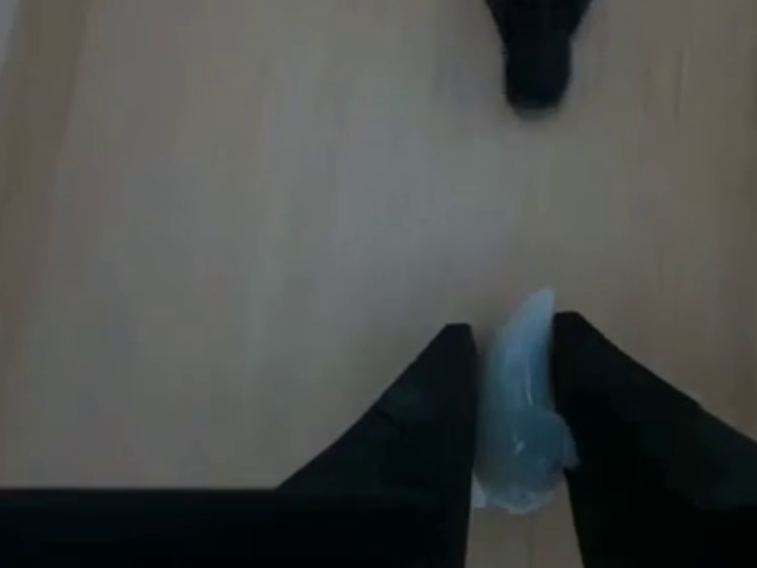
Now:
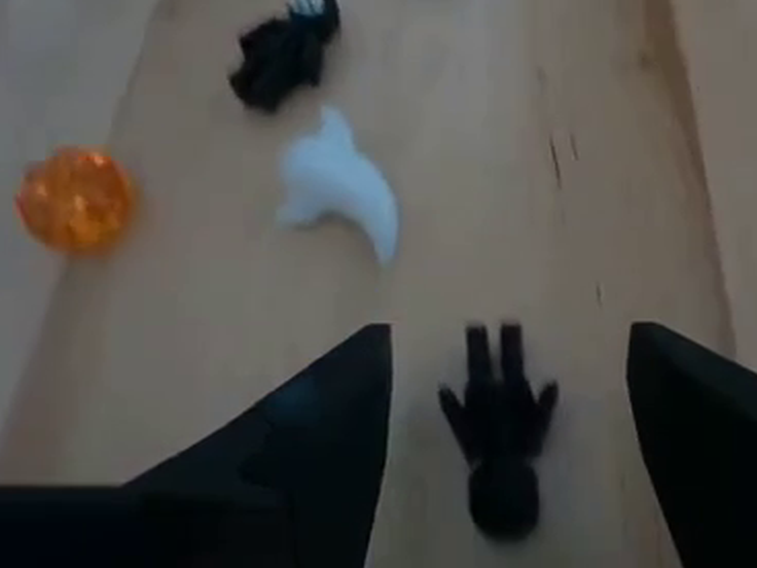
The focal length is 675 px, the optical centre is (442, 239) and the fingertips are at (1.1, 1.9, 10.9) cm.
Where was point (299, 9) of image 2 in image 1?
out of view
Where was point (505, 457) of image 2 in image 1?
[541, 32]
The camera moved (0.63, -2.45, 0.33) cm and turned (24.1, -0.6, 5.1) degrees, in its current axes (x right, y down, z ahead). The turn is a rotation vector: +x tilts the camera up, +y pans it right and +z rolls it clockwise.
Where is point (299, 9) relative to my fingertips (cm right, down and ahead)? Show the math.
Match in image 1: out of view, so can't triangulate
Estimated depth ≈ 16.7 cm
Right of the camera = (x - centre x) * depth / focal length = (299 - 442) * 16.7 / 675 = -3.5 cm
Down from the camera = (y - centre y) * depth / focal length = (9 - 239) * 16.7 / 675 = -5.7 cm
From the fingertips = (right, down, depth) - fingertips = (-3.5, -5.7, 16.7) - (1.1, 1.9, 10.9) = (-4.6, -7.6, 5.8) cm
Is that point where the fingertips would close? no
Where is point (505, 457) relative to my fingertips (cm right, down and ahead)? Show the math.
Match in image 1: (541, 32)
Lens distortion: small
Corrected for the turn = (541, 32) rotated by (-24.1, 0.6, -5.1) degrees = (539, 314)
Disparity in y = 314 - 457 = -143 px
Pixels from centre = 314 - 239 = 75 px
Depth = (focal length * move down - pixels from centre * move ahead) / disparity = (675 * (-2.45) - 75 * 0.33) / (-143) = (-1653.75 - 24.75) / (-143) = -1678.5 / (-143) = 11.7 cm
Right of the camera = (x - centre x) * depth / focal length = (505 - 442) * 11.7 / 675 = 1.1 cm
Down from the camera = (y - centre y) * depth / focal length = (457 - 239) * 11.7 / 675 = 3.8 cm
From the fingertips = (right, down, depth) - fingertips = (1.1, 3.8, 11.7) - (1.1, 1.9, 10.9) = (0.0, 1.9, 0.8) cm
Is that point where the fingertips would close? no
